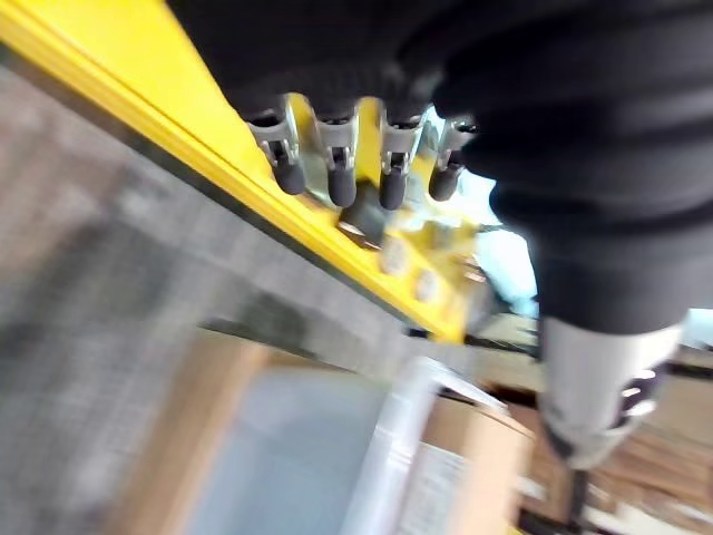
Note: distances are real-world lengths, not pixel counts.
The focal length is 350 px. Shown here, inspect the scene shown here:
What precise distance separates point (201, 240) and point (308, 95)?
1.861ft

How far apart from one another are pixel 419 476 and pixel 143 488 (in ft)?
1.18

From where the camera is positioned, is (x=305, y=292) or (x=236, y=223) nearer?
(x=236, y=223)

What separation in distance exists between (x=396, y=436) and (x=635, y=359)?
25.2 cm

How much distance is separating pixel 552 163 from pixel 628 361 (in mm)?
61

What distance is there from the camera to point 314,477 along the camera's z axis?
13.36 inches

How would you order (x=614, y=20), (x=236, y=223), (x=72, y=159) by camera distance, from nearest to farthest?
(x=614, y=20)
(x=72, y=159)
(x=236, y=223)

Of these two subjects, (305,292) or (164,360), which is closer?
(164,360)

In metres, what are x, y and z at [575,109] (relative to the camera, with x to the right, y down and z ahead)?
(0.036, -0.030, 0.058)

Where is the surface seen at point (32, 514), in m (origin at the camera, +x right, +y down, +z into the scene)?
(-0.427, 0.297, 0.426)

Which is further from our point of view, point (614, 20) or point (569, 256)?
point (569, 256)

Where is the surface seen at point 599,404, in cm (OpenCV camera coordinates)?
(7.7, 3.9, 11.2)

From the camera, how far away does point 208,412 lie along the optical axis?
438 mm

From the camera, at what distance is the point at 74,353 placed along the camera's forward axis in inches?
17.49

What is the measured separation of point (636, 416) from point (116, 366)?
58.5 cm

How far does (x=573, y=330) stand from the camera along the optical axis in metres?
0.09

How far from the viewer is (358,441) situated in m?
0.33

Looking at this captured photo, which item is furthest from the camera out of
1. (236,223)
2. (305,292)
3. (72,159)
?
(305,292)

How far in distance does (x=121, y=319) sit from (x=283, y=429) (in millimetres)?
297

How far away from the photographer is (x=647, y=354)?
87 mm

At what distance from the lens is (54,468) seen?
0.44 metres

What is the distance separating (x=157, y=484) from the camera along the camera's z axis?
16.84 inches

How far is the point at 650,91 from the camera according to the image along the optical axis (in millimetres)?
45
